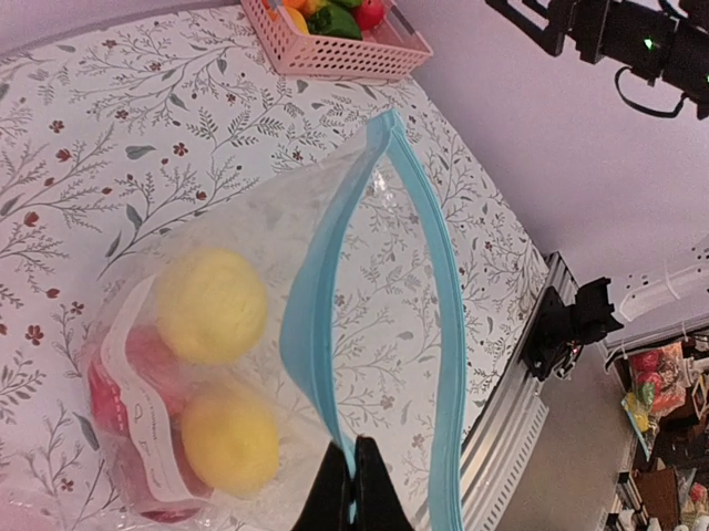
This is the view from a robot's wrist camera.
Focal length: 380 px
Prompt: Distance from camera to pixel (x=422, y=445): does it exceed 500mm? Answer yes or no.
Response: no

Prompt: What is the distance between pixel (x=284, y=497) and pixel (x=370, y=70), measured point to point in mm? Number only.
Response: 598

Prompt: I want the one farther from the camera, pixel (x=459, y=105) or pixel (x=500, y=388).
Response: pixel (x=459, y=105)

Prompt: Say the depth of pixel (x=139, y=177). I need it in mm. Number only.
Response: 327

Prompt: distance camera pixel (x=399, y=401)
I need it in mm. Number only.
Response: 395

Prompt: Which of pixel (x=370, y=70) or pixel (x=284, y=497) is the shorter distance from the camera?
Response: pixel (x=284, y=497)

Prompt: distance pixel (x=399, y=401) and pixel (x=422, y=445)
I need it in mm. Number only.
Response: 62

